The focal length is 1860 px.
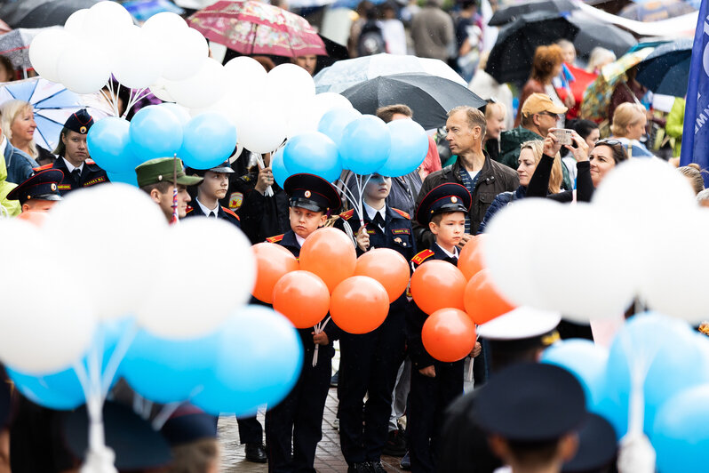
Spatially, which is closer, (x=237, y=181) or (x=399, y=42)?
(x=237, y=181)

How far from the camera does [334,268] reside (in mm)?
10625

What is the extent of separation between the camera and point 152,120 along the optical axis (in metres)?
12.1

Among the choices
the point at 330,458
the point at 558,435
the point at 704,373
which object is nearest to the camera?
the point at 558,435

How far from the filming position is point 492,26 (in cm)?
2512

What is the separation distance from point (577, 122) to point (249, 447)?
21.7ft

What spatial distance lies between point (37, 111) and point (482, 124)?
5.03 metres

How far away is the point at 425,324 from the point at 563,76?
11470mm

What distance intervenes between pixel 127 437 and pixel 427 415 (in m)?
6.69

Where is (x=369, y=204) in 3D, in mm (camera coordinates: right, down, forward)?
(106, -234, 13461)

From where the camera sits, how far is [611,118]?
69.7 ft

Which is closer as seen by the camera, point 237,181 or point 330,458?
point 330,458

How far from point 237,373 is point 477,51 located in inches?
994

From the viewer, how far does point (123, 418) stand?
5746 mm

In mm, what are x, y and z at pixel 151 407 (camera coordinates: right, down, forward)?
(-646, 544, 5926)

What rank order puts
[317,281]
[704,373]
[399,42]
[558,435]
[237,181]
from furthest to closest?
1. [399,42]
2. [237,181]
3. [317,281]
4. [704,373]
5. [558,435]

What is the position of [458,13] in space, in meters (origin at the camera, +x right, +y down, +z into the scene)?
(1.84, -3.93, 32.84)

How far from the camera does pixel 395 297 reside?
11.2 meters

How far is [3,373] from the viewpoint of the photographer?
6500 millimetres

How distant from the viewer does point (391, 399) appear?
1284cm

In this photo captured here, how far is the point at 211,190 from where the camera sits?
521 inches

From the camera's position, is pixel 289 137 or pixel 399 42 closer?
pixel 289 137

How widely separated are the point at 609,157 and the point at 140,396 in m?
6.65
